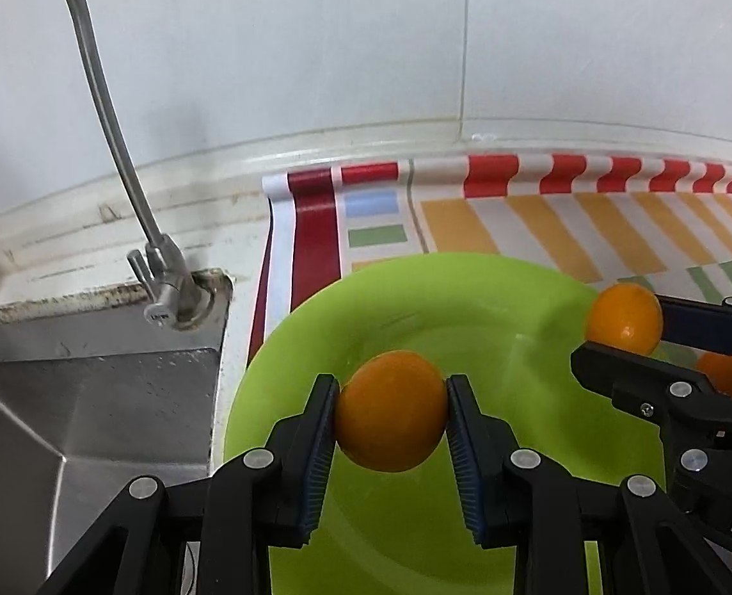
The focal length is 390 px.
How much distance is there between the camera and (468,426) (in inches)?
3.57

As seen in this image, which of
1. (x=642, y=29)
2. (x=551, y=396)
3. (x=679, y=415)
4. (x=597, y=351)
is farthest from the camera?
(x=642, y=29)

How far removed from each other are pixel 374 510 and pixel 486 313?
120 millimetres

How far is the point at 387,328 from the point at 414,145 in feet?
0.512

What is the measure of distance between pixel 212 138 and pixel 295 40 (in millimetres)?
99

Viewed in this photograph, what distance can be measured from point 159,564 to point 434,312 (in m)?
0.182

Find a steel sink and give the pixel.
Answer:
(43, 426)

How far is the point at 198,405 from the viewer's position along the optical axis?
0.704 feet

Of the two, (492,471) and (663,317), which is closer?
(492,471)

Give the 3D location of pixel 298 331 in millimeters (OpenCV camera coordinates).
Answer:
(-34, 17, 196)

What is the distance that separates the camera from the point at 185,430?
203 millimetres

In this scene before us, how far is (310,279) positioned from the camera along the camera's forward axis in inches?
9.96

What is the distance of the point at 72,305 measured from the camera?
0.269m

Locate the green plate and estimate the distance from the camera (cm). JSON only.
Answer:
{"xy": [433, 291], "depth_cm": 21.7}

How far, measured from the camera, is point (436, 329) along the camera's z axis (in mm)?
208

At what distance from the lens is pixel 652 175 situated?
291mm

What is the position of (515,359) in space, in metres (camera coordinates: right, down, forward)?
(0.076, 0.032, 0.190)

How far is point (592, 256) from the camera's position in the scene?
0.817 feet
